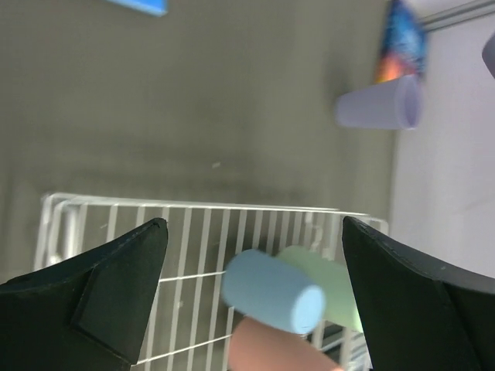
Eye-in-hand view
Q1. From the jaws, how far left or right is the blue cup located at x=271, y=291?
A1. Looks like 0.8 inches right.

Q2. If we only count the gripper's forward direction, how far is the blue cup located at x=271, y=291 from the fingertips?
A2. Roughly 1.5 inches.

